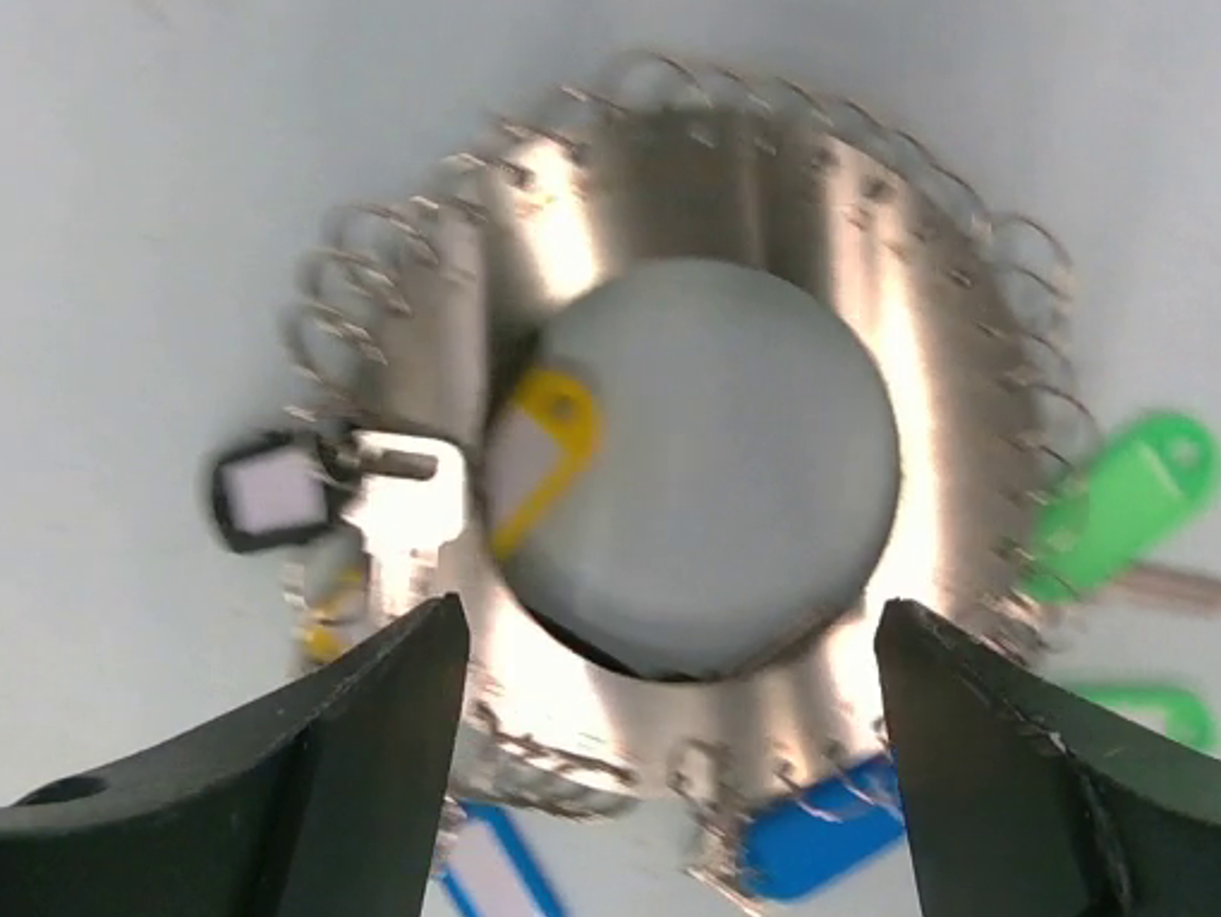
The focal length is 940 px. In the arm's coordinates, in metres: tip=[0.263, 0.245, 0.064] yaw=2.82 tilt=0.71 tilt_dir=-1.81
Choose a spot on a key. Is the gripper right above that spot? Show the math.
Key: pixel (405, 511)
Where the gripper would land: (691, 545)
Gap right in the picture ≈ -0.061 m
Gap up in the picture ≈ 0.008 m
Picture right, in the arm's axes = (cos(yaw), sin(yaw)) = (cos(2.82), sin(2.82)) = (-0.949, 0.316)
Picture up, in the arm's axes = (-sin(yaw), cos(yaw)) = (-0.316, -0.949)
Move = gap right × picture right + gap up × picture up = -0.061 × (-0.949, 0.316) + 0.008 × (-0.316, -0.949) = (0.055, -0.027) m
New position = tip + move = (0.263, 0.245) + (0.055, -0.027) = (0.318, 0.218) m
Length of the move = √(0.055² + (-0.027)²) = 0.061 m
Lined up (within 0.02 m)? 0.061 ≥ 0.02, so no
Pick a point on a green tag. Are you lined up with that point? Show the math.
Green tag: pixel (1155, 475)
Where the gripper would land: (691, 545)
Gap right in the picture ≈ 0.098 m
Gap up in the picture ≈ 0.016 m
Picture right, in the arm's axes = (cos(yaw), sin(yaw)) = (cos(2.82), sin(2.82)) = (-0.949, 0.316)
Picture up, in the arm's axes = (-sin(yaw), cos(yaw)) = (-0.316, -0.949)
Move = gap right × picture right + gap up × picture up = 0.098 × (-0.949, 0.316) + 0.016 × (-0.316, -0.949) = (-0.098, 0.016) m
New position = tip + move = (0.263, 0.245) + (-0.098, 0.016) = (0.165, 0.261) m
Length of the move = √((-0.098)² + 0.016²) = 0.099 m
Lined up (within 0.02 m)? 0.099 ≥ 0.02, so no
